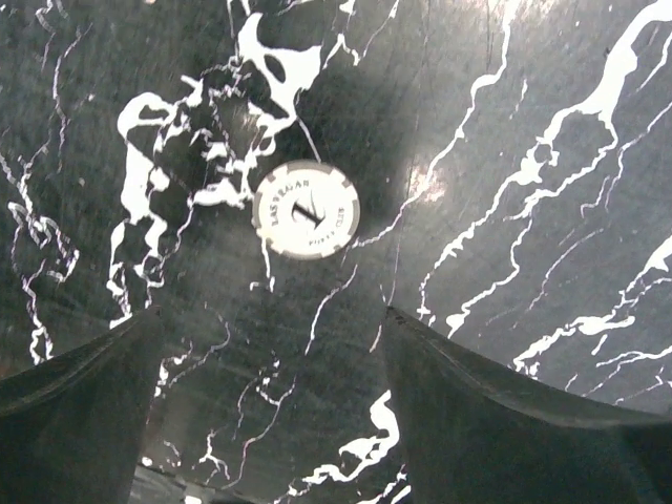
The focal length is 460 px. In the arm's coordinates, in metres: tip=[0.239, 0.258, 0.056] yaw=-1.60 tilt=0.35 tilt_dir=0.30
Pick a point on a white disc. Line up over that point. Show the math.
White disc: at (306, 209)
Going straight down, the gripper lands at: (281, 255)
Offset right in the picture ≈ 0.009 m
Offset up in the picture ≈ 0.021 m
Picture right, in the arm's axes = (cos(yaw), sin(yaw)) = (cos(-1.60), sin(-1.60)) = (-0.029, -1.000)
Picture up, in the arm's axes = (-sin(yaw), cos(yaw)) = (1.000, -0.029)
Move = offset right × picture right + offset up × picture up = 0.009 × (-0.029, -1.000) + 0.021 × (1.000, -0.029) = (0.021, -0.010) m
New position = tip + move = (0.239, 0.258) + (0.021, -0.010) = (0.260, 0.248) m
Length of the move = √(0.021² + (-0.010)²) = 0.023 m
Already lined up (within 0.02 m)? 0.023 ≥ 0.02, so no
